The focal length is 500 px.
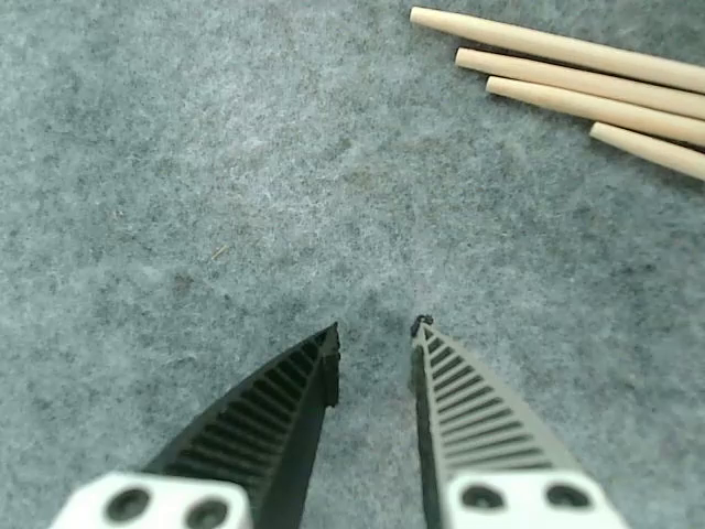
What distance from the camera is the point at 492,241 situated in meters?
0.13

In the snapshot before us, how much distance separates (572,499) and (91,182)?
0.455 ft

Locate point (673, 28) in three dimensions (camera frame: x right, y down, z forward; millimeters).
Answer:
(82, -60, 127)

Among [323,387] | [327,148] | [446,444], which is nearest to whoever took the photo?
[446,444]

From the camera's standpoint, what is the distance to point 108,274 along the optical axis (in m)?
0.14

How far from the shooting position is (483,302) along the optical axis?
0.418ft

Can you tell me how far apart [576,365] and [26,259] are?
0.495 ft

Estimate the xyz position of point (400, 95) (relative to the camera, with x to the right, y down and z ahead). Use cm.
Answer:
(1.3, -4.5, 13.4)

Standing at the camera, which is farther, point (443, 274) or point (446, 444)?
point (443, 274)

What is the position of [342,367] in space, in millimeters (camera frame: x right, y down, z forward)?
(-3, 27, 130)

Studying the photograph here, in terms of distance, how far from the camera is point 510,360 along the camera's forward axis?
0.411 ft

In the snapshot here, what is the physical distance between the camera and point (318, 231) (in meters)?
0.13

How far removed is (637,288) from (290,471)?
93 millimetres

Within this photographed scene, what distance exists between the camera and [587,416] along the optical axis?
0.401 feet

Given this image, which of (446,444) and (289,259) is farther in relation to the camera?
(289,259)

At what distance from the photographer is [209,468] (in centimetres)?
8.0

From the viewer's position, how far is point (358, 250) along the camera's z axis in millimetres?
132

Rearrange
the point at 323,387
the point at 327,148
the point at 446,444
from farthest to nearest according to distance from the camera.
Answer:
the point at 327,148, the point at 323,387, the point at 446,444

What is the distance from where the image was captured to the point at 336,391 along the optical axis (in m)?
0.12

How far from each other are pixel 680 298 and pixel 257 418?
0.340ft

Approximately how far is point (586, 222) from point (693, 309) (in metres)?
0.03

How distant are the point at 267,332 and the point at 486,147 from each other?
76 millimetres
